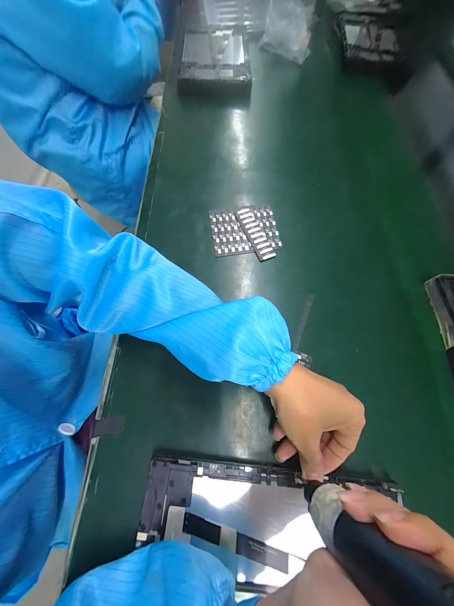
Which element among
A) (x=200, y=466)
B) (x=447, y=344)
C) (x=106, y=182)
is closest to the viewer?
(x=200, y=466)

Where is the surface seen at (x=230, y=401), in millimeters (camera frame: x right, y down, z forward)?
(4, 110, 254)

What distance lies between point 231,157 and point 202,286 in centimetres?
30.4

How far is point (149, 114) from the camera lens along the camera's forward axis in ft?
2.116

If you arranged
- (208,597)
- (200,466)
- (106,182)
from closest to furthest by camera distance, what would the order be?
(208,597)
(200,466)
(106,182)

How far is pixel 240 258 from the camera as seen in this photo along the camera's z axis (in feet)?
1.086

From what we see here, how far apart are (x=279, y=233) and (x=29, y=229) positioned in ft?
0.968

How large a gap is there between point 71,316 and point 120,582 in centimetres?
40.6

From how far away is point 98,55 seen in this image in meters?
0.456

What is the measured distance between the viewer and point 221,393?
0.844ft

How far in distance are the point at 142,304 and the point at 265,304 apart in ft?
0.402

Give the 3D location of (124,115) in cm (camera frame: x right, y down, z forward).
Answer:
(-24.8, -45.2, 54.9)

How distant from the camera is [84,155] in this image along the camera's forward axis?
54.3 centimetres

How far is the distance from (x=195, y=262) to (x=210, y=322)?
0.483ft

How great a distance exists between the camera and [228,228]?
35.1 cm

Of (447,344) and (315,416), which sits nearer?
(315,416)

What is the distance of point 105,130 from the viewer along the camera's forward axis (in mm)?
541

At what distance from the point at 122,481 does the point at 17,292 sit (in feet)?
0.688

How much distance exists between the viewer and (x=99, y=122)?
0.529 meters

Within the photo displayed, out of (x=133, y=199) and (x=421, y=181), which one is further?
(x=421, y=181)

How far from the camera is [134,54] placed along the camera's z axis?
0.477 metres

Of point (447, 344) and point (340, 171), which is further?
point (340, 171)

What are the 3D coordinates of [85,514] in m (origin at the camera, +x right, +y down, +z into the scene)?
(-0.138, 0.206, 0.222)
